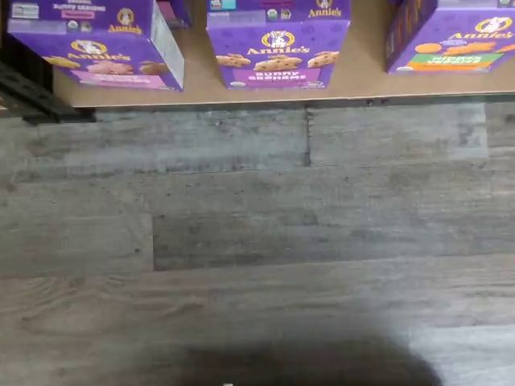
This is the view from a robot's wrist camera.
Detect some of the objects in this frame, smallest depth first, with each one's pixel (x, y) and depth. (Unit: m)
purple snack box: [125, 43]; 0.486 m
purple snack box: [256, 43]; 0.504 m
purple snack box: [424, 35]; 0.532 m

